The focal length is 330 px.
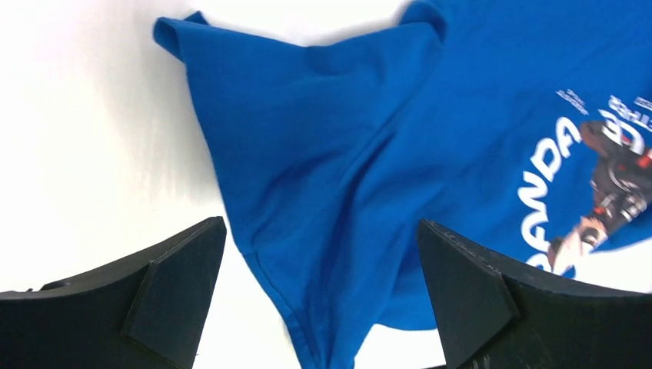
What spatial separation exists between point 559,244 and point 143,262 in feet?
0.920

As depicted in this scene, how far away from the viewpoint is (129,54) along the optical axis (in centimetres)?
16.3

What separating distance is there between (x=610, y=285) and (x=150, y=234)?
1.656 ft

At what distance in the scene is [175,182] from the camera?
18.6 cm

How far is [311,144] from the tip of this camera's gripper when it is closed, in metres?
0.075

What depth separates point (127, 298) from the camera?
3.01 inches

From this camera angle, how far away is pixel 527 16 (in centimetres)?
24.7

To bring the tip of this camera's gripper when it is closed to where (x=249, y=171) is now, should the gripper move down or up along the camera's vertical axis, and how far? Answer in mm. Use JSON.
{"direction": "up", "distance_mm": 27}

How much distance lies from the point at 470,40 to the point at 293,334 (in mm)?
240

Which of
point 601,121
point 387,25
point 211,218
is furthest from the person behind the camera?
point 601,121

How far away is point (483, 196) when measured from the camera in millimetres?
255

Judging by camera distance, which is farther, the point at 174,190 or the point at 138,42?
the point at 174,190

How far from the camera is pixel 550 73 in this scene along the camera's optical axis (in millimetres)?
272

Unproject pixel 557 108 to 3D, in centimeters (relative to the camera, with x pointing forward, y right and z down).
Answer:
(28.3, 20.0, -6.6)

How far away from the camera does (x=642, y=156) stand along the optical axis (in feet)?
0.994

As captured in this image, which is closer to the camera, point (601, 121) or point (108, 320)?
point (108, 320)

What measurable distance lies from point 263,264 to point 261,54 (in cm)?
12.7

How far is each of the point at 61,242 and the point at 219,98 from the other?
11.2 centimetres

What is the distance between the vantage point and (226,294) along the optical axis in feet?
0.701

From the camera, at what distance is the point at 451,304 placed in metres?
0.111

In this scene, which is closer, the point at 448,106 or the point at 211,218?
the point at 211,218

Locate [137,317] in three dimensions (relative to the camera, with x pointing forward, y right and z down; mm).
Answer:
(80, -46, 32)

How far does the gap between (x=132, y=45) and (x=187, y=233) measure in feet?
0.350

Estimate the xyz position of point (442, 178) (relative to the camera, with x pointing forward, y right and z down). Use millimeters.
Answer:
(256, 90, -5)

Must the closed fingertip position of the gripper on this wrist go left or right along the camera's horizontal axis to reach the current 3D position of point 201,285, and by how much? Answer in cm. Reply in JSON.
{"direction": "left", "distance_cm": 4.2}

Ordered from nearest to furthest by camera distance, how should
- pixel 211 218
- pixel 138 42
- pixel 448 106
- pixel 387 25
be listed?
pixel 211 218 < pixel 138 42 < pixel 387 25 < pixel 448 106

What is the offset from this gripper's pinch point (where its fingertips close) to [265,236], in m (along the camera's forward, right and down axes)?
(0.061, -0.035, 0.014)
